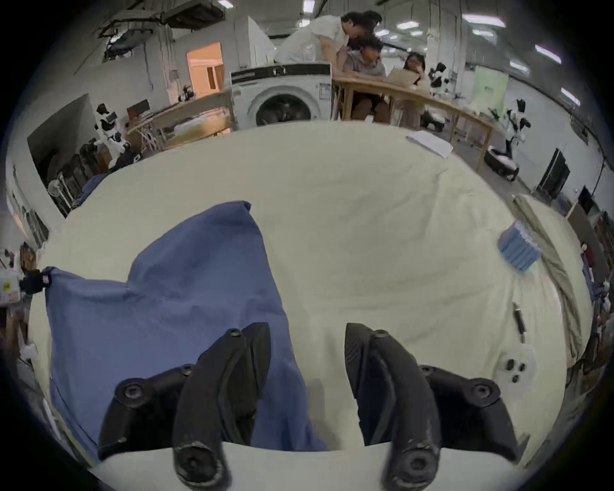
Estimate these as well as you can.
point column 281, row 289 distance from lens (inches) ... 7.3
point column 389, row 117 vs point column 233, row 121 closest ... point column 233, row 121
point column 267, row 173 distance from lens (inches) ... 13.1
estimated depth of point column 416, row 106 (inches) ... 49.6
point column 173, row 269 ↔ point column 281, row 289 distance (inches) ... 5.1
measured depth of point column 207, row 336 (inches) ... 5.2
